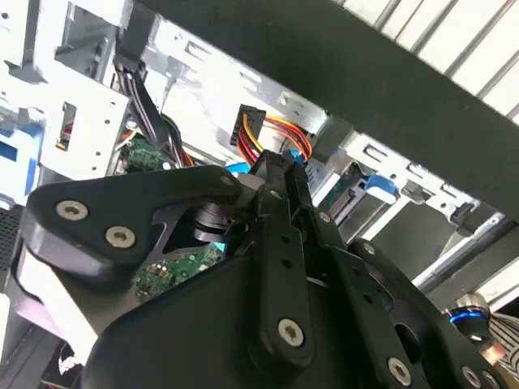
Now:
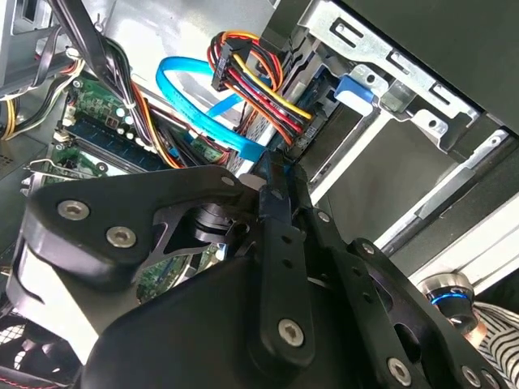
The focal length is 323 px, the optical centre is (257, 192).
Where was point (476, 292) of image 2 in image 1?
[492, 310]
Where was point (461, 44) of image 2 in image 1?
[463, 163]
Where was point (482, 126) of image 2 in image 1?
[484, 210]
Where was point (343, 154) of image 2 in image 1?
[370, 225]
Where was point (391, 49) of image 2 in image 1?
[409, 162]
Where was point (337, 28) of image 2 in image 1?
[368, 151]
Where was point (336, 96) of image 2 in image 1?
[366, 190]
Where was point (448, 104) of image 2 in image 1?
[455, 197]
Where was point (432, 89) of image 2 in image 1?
[442, 187]
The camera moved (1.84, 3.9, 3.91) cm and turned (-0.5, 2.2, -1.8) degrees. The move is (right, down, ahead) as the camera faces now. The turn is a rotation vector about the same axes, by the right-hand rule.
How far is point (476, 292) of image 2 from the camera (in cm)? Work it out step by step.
Same point in image 1: (492, 310)
Lens distortion: small
Corrected for the turn = (492, 310) rotated by (0.5, -2.2, 1.8) degrees = (469, 311)
Shift in y = 311 - 292 = 19 px
Pixels from centre = 311 - 192 = 119 px
Depth = (focal length · move down - pixels from centre · move ahead) / shift = (323 · 3.9 - 119 · 3.91) / 19 = (1259.7 - 465.29) / 19 = 794.41 / 19 = 41.8 cm
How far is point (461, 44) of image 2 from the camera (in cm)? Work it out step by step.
Same point in image 1: (463, 163)
Lens distortion: small
Corrected for the turn = (463, 163) rotated by (0.5, -2.2, 1.8) degrees = (447, 167)
Shift in y = 167 - 44 = 123 px
Pixels from centre = 167 - 192 = -25 px
Depth = (focal length · move down - pixels from centre · move ahead) / shift = (323 · 3.9 - (-25) · 3.91) / 123 = (1259.7 - (-97.75)) / 123 = 1357.45 / 123 = 11.0 cm
